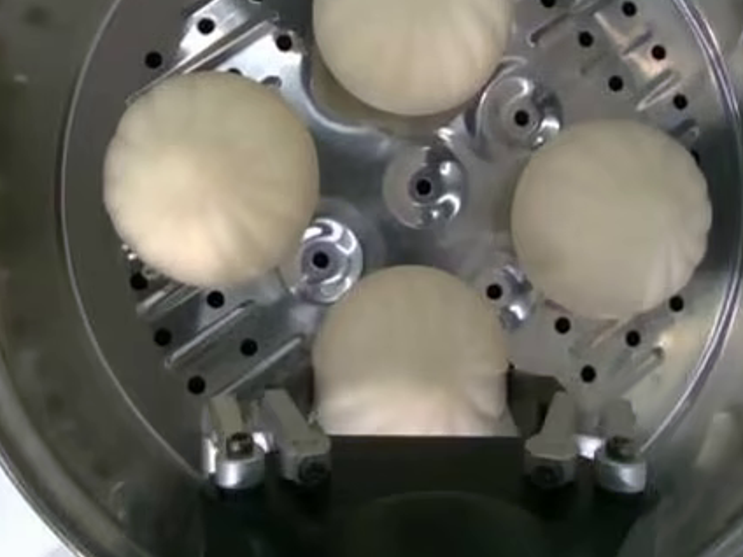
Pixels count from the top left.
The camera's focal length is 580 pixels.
width of the others in scene:
0.074 m
the others range from camera:
0.197 m
depth of the steamer:
0.182 m
